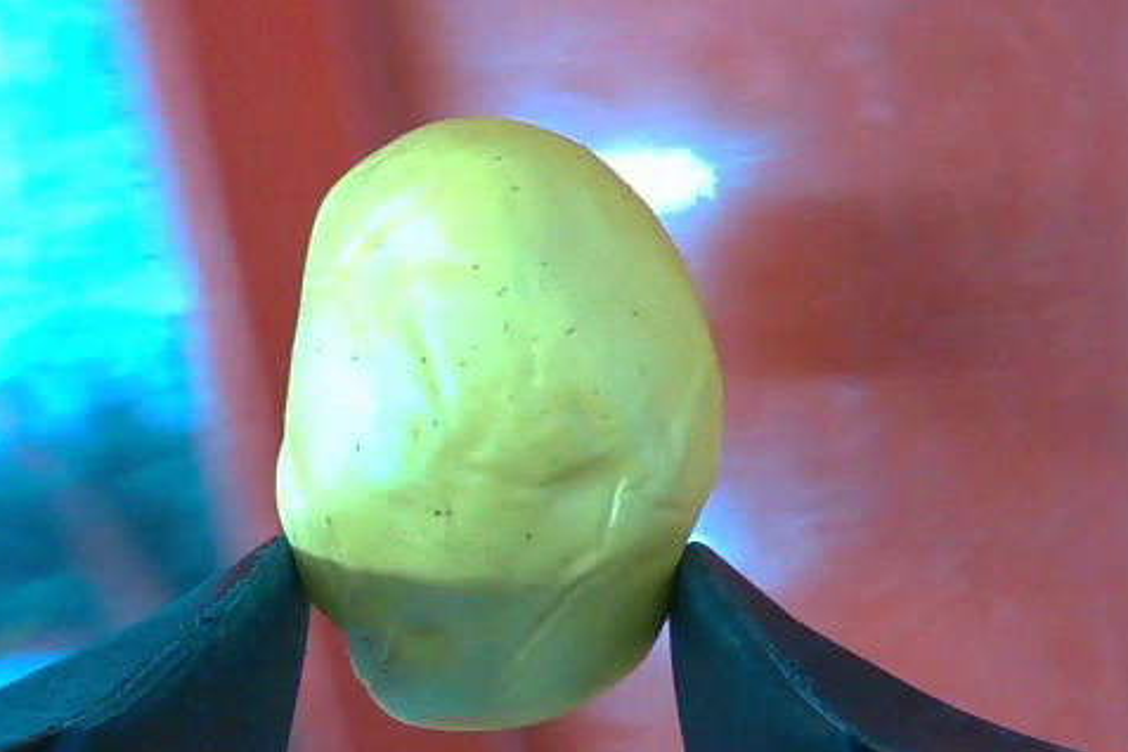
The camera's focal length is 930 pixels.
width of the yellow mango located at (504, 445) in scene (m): 0.057
